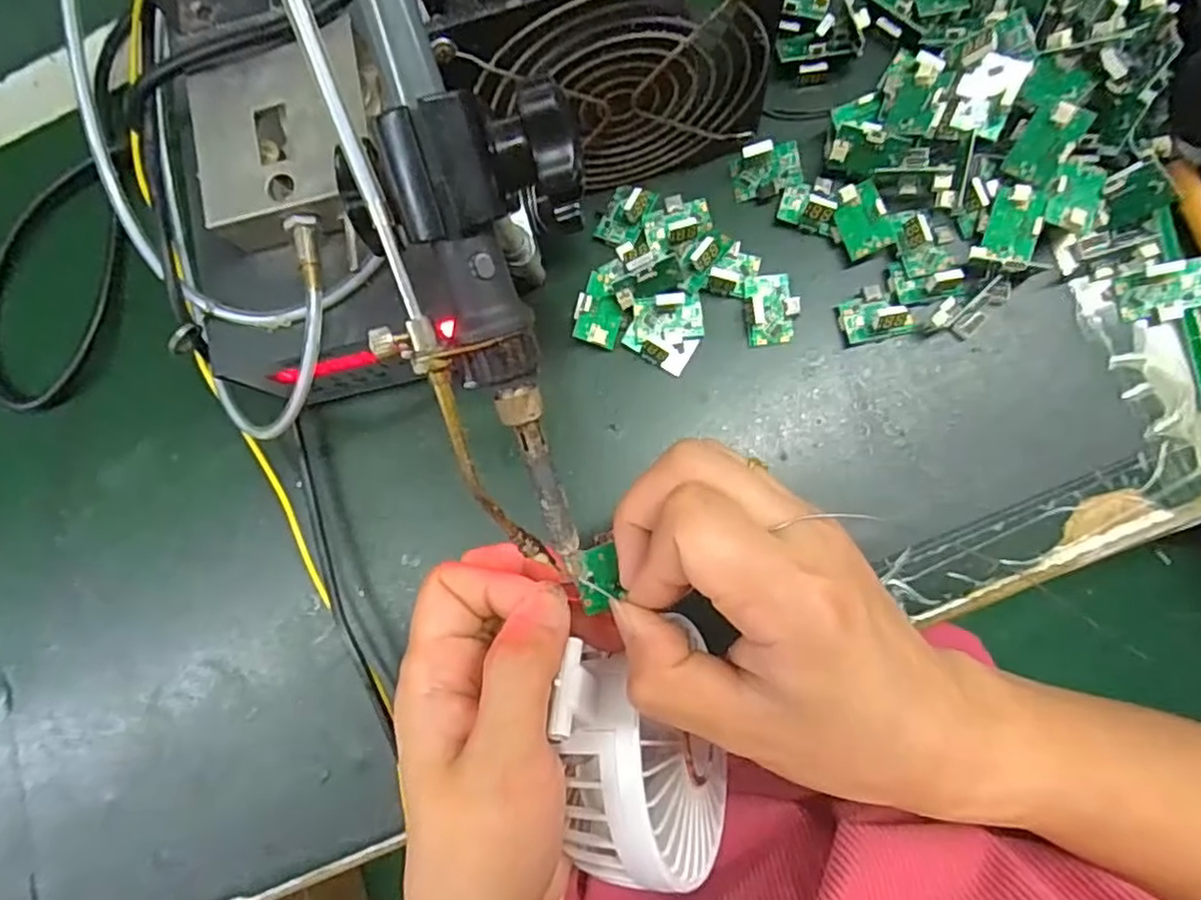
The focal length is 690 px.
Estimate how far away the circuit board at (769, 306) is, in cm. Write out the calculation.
Opposite edges: (772, 274), (772, 346)
Actual size ~ 3.2 cm
Size in pixels = 346 - 274 = 72 px
Depth = focal length * actual size / size in pixels = 690 * 3.2 / 72 = 30.7 cm
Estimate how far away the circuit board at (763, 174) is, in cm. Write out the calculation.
Opposite edges: (731, 170), (803, 170)
Actual size ~ 3.2 cm
Size in pixels = 803 - 731 = 72 px
Depth = focal length * actual size / size in pixels = 690 * 3.2 / 72 = 30.7 cm
